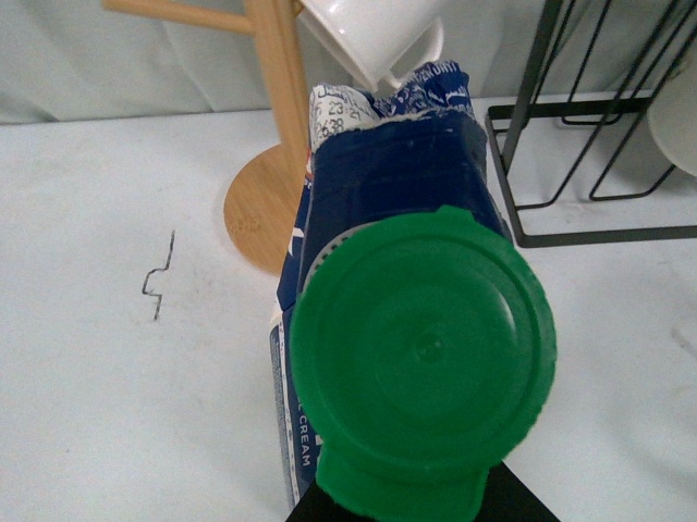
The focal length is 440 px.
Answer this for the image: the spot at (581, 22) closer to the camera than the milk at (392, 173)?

No

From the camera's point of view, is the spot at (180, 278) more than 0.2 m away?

Yes

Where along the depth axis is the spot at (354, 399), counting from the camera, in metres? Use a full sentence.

Along the camera's viewing axis, the spot at (354, 399) is 0.06 m out.

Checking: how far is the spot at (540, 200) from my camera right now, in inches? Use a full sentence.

Looking through the camera, the spot at (540, 200) is about 12 in away.

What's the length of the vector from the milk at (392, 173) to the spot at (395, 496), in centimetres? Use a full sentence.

The Euclidean distance from the milk at (392, 173) to the spot at (395, 496) measures 5 cm.

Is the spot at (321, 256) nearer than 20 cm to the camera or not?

Yes

